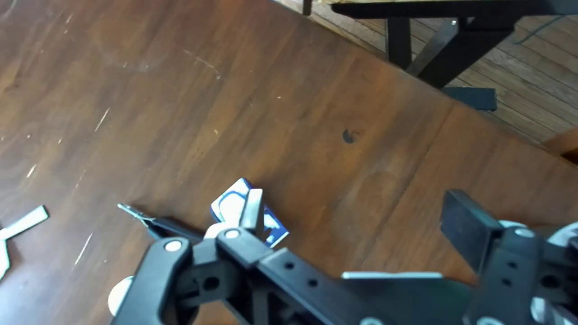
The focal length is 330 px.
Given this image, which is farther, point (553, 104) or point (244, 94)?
point (553, 104)

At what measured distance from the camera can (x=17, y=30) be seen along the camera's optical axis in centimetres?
47.6

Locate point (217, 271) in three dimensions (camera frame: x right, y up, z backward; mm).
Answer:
(-25, -37, -113)

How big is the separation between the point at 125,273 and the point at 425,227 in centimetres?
39.1

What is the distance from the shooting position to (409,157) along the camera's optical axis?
0.43 m

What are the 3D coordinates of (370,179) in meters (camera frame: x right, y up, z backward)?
(0.103, -0.020, -0.429)

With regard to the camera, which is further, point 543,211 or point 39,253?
point 39,253

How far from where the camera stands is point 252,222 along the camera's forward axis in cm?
12.7

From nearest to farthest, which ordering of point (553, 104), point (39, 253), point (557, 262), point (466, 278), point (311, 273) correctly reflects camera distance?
point (311, 273) → point (557, 262) → point (466, 278) → point (39, 253) → point (553, 104)

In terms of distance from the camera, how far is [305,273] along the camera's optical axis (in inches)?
3.46

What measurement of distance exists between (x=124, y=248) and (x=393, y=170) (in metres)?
0.36

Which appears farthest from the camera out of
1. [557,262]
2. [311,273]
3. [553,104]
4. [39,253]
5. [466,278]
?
[553,104]

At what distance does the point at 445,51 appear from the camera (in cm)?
69.3

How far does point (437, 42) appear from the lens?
2.429ft

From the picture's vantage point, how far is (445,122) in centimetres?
43.1

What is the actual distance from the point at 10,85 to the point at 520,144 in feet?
2.29

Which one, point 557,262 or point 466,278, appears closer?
point 557,262

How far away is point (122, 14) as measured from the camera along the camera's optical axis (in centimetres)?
46.9

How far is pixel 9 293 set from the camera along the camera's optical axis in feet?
1.45

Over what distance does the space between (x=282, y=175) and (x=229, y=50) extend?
0.19m

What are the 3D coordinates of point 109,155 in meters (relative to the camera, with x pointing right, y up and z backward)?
(-0.246, 0.012, -0.450)

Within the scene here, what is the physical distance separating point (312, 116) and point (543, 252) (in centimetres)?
34.6

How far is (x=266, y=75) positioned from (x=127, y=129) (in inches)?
8.02
